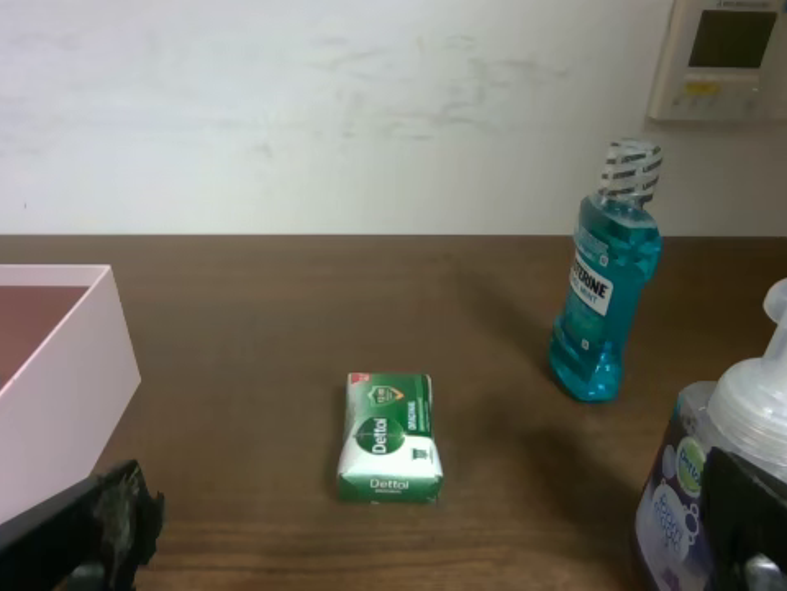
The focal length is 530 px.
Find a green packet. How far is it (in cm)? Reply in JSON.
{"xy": [387, 460], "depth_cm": 28.7}
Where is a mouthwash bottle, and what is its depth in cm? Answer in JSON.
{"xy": [617, 238], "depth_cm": 32.7}
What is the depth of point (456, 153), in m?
0.593
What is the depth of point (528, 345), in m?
0.437
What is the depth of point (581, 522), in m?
0.291
